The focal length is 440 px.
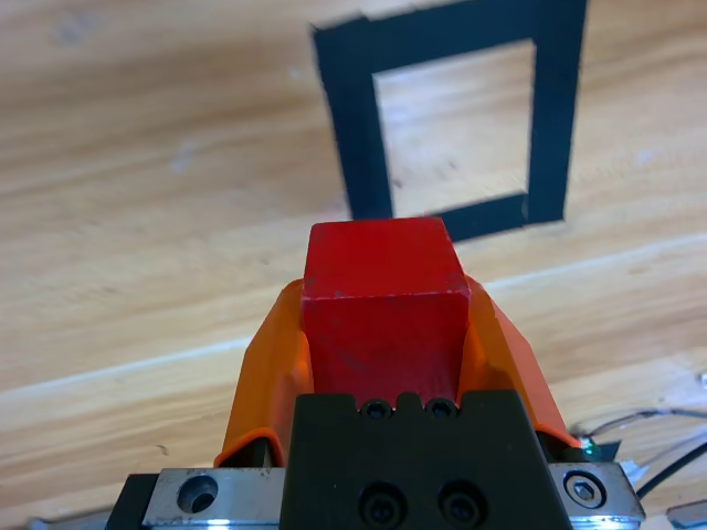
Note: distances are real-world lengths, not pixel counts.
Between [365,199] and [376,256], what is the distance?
76 millimetres

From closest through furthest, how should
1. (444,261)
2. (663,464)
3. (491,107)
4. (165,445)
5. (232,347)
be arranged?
(444,261), (491,107), (232,347), (165,445), (663,464)

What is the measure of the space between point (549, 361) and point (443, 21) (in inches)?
7.92

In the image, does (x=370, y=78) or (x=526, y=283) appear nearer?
(x=370, y=78)

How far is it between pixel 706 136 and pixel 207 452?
1.024 ft

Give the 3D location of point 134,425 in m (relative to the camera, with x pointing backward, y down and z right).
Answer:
(-0.246, 0.090, -0.124)

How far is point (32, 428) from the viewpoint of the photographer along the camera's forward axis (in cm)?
23.7

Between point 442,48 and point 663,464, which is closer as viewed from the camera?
point 442,48

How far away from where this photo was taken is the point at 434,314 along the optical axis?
10.7 centimetres

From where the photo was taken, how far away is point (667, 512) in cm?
39.7

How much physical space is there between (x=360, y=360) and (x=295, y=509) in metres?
0.054

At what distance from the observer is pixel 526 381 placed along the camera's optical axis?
9.2cm

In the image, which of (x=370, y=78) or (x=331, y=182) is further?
(x=331, y=182)

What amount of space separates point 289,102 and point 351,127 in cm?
2.6

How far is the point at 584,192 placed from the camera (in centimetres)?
20.3

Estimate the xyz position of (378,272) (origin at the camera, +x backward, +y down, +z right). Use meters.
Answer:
(-0.113, 0.001, 0.007)

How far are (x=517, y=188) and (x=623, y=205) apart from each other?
59 millimetres

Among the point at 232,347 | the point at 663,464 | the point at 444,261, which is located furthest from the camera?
the point at 663,464

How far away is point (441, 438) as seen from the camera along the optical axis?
7.1 centimetres

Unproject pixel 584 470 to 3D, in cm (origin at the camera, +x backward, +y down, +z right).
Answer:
(-7.4, 3.5, 4.0)

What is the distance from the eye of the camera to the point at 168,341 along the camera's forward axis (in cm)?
21.7

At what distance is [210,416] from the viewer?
0.250 m

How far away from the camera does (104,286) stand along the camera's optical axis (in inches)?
7.70
